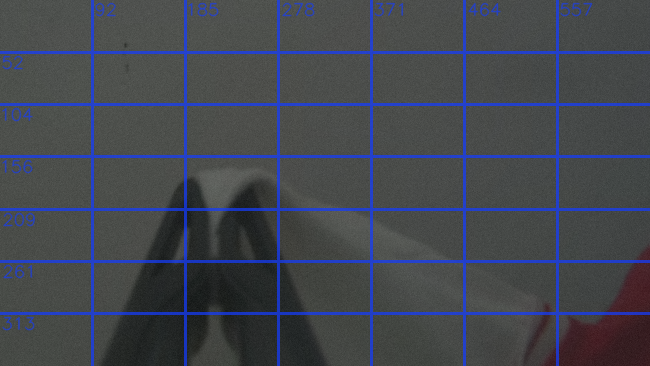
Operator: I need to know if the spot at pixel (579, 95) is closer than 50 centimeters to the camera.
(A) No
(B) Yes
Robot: A
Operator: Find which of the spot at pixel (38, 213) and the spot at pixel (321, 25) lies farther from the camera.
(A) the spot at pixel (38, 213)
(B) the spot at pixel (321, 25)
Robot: B
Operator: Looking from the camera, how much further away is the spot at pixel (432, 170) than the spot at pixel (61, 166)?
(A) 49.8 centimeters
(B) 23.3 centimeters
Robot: B
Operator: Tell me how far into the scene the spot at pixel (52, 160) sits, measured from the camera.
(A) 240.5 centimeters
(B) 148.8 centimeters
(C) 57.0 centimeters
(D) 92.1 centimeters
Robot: C
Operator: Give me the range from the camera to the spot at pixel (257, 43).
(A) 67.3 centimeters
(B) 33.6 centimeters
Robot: A
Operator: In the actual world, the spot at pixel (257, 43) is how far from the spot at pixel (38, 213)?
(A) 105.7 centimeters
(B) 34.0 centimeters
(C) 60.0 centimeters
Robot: B
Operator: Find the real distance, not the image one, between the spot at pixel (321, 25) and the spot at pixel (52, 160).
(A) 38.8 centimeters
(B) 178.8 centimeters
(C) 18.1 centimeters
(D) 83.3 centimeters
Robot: A
